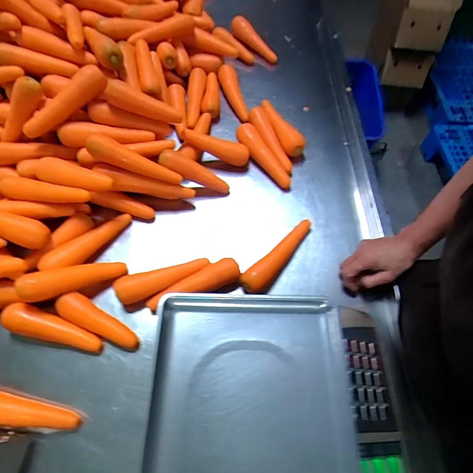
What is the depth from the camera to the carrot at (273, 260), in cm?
56.0
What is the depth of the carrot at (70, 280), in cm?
49.8
